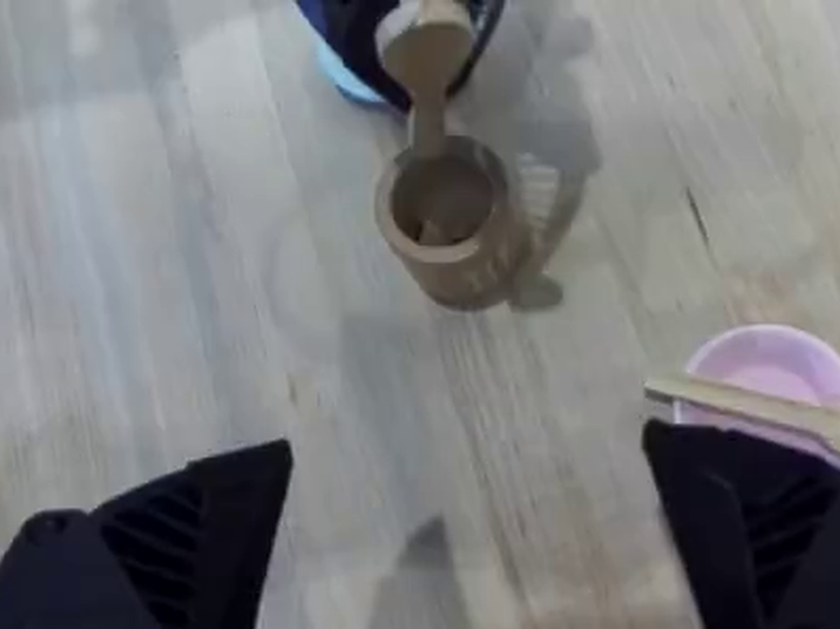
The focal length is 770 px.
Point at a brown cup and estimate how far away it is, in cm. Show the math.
Location: (445, 200)
Endpoints: (427, 157), (482, 306)
Size in pixels = sqrt((482 - 427)**2 + (306 - 157)**2) = 159 px
Real size ~ 7.1 cm
Distance = focal length * real size / size in pixels = 770 * 7.1 / 159 = 34.4 cm
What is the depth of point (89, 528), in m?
0.138
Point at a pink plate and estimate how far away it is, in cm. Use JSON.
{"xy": [764, 358], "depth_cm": 34.0}
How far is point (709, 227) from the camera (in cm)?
36.0
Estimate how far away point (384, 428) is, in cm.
36.4
